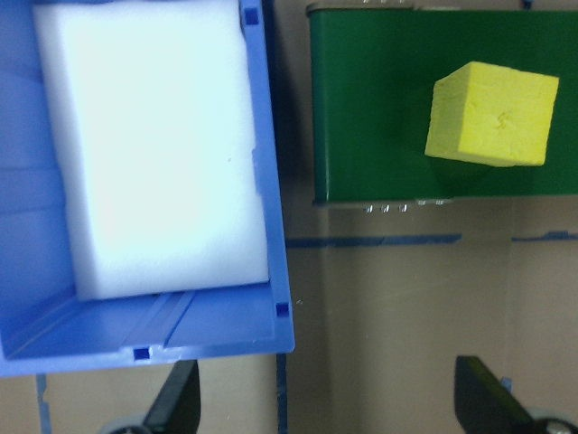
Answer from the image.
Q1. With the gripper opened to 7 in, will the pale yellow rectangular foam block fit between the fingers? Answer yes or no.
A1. yes

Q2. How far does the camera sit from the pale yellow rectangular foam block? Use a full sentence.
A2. From the lens, the pale yellow rectangular foam block is about 10.9 in away.

